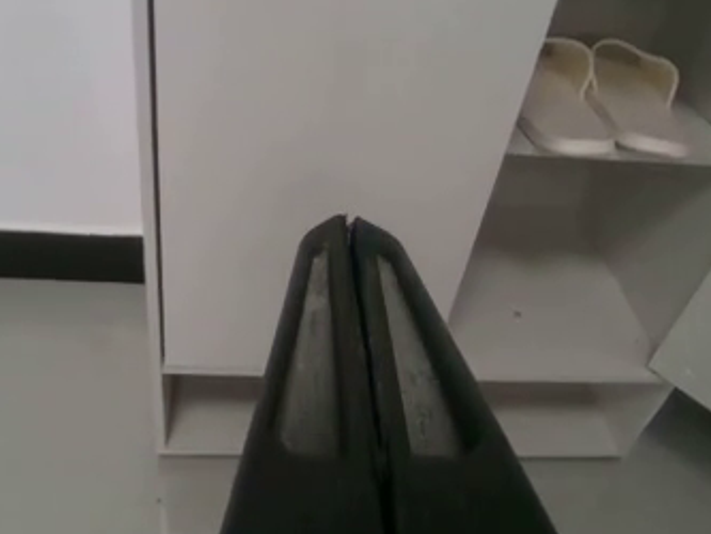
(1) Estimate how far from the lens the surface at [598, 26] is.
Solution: About 77.6 cm.
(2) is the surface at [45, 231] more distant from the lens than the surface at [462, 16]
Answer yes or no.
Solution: Yes.
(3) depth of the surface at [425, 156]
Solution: About 51.2 cm.
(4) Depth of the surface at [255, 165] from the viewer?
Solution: About 48.7 cm.
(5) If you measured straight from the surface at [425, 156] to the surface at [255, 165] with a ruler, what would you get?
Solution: About 12.3 cm.
